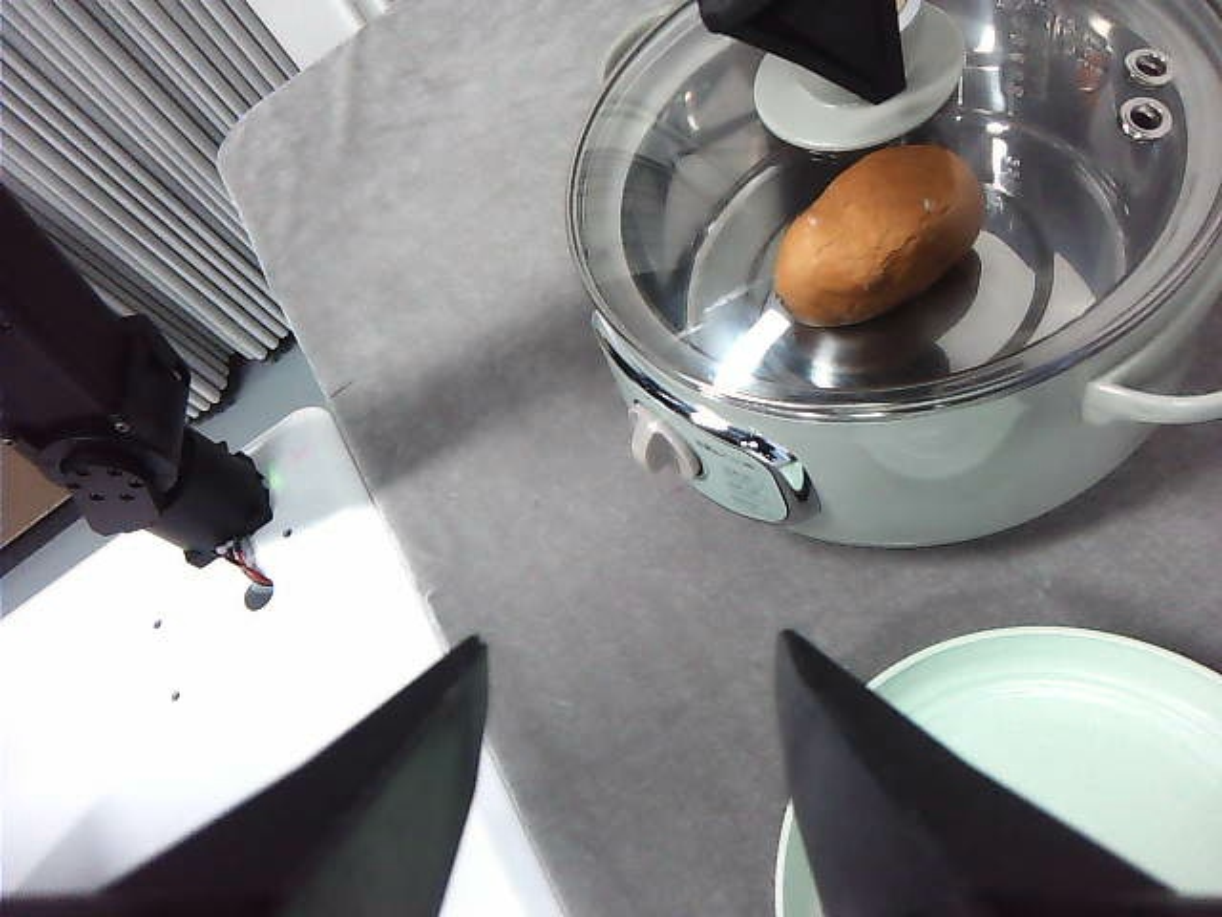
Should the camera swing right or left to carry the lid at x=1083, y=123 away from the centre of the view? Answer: left
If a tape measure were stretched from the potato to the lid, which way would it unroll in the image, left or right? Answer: right
